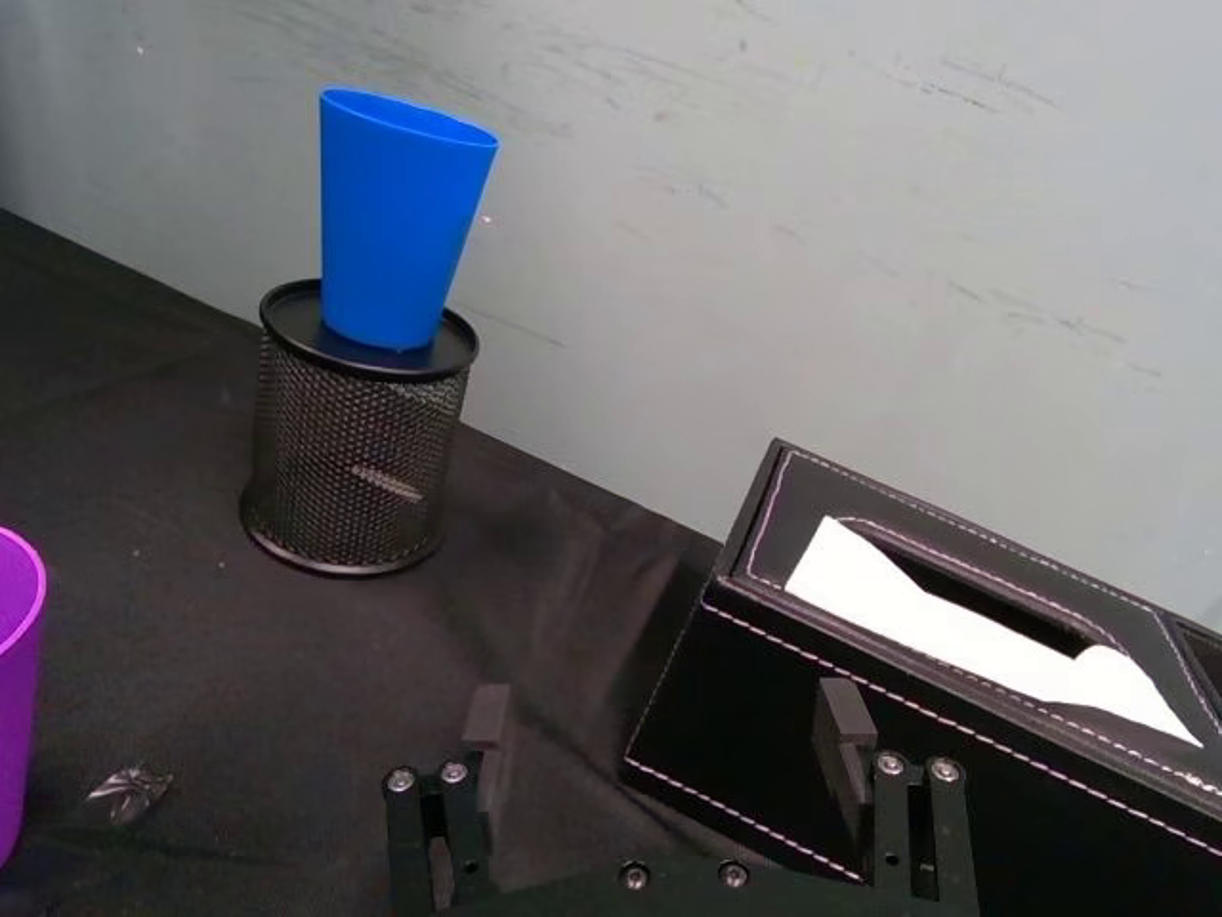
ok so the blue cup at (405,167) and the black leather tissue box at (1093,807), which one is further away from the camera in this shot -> the blue cup
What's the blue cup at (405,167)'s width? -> 0.051 metres
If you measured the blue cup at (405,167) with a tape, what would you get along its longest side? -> 0.094 metres
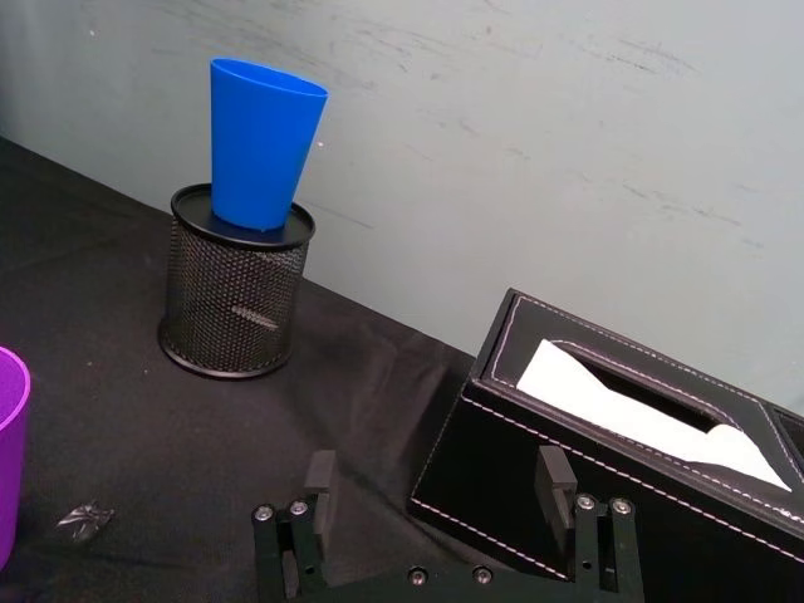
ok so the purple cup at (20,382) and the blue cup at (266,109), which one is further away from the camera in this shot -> the blue cup
